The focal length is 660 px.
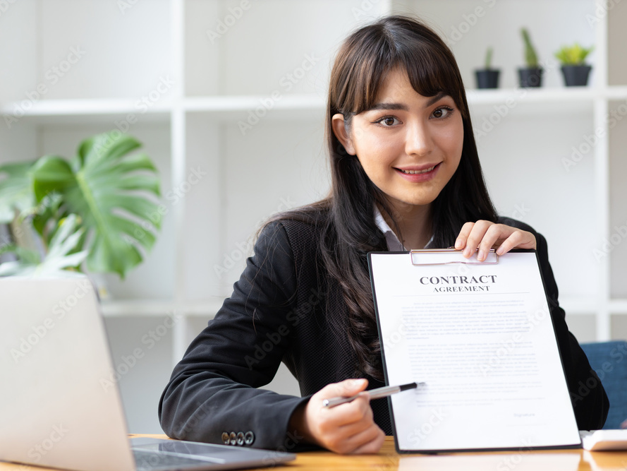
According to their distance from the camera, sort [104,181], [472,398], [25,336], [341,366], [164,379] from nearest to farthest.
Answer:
1. [25,336]
2. [472,398]
3. [341,366]
4. [104,181]
5. [164,379]

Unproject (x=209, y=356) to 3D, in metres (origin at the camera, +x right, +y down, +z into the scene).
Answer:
(-0.18, 0.21, 1.17)

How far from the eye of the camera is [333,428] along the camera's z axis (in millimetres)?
886

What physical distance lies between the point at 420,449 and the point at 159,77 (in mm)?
2197

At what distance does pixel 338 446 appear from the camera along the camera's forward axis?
0.90 metres

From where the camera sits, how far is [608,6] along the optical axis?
230cm

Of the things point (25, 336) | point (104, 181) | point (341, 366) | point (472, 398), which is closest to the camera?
point (25, 336)

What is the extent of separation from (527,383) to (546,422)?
0.06m

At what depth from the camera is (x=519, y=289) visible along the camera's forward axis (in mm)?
1013

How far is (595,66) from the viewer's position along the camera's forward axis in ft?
7.07

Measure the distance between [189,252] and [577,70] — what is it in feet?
4.87

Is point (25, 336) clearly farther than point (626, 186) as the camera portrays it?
No

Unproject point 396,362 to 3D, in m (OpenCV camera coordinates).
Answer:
(0.12, 0.18, 0.94)

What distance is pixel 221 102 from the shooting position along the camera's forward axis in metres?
2.28

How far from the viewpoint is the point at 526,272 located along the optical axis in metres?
1.04

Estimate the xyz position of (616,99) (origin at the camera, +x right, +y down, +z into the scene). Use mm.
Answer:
(986, -442, 2122)

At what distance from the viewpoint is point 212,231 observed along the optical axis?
2.53 m

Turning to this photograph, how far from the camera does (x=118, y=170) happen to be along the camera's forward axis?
2.26m

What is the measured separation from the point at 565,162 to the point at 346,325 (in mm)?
1537

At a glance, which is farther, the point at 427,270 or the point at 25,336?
the point at 427,270

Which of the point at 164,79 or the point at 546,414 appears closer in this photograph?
the point at 546,414

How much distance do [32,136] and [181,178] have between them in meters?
0.83

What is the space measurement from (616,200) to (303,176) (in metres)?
1.19
